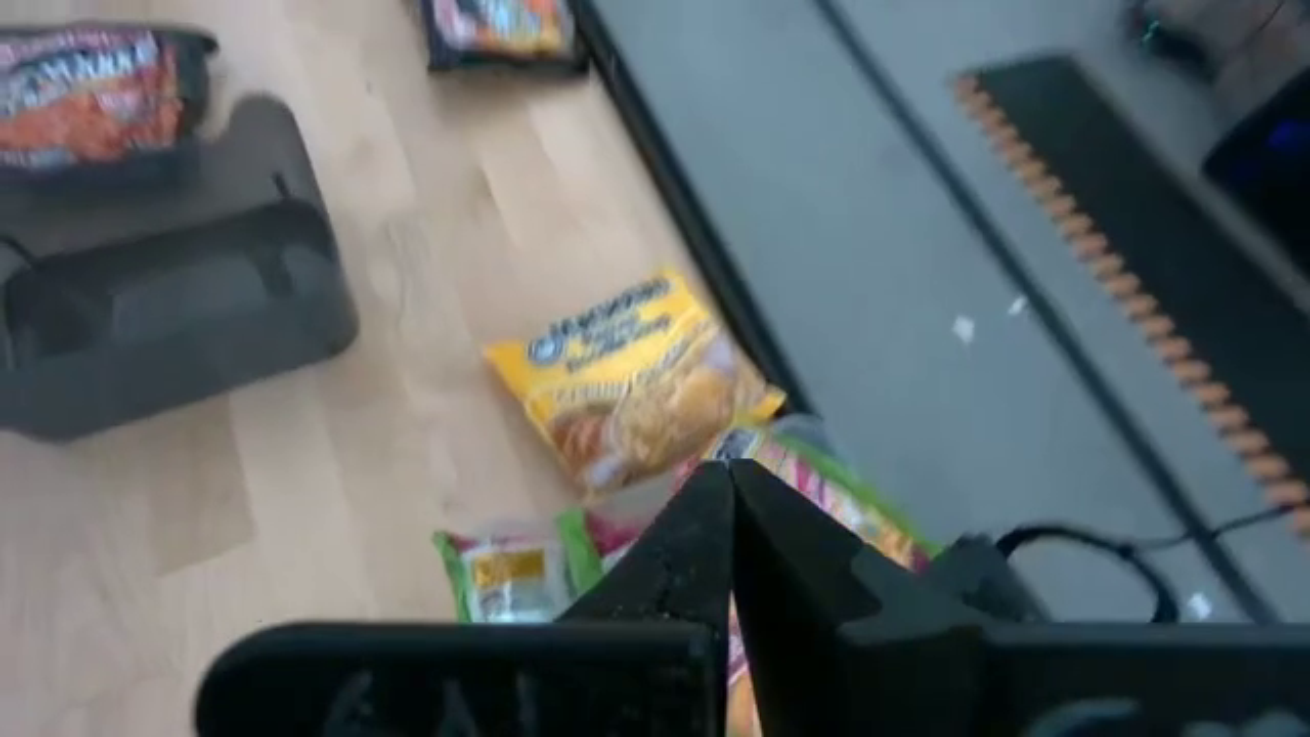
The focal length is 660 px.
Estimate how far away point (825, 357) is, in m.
1.427
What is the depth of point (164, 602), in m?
0.327
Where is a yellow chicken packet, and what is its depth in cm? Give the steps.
Pixel: (635, 379)
Edges: (537, 427), (726, 333)
Size in pixels = sqrt((726 - 537)**2 + (427 - 333)**2) = 211 px
Real size ~ 12.6 cm
Depth = focal length * real size / size in pixels = 660 * 12.6 / 211 = 39.4 cm
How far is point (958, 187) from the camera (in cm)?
170.6
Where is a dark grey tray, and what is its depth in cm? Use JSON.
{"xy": [179, 297], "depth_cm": 39.3}
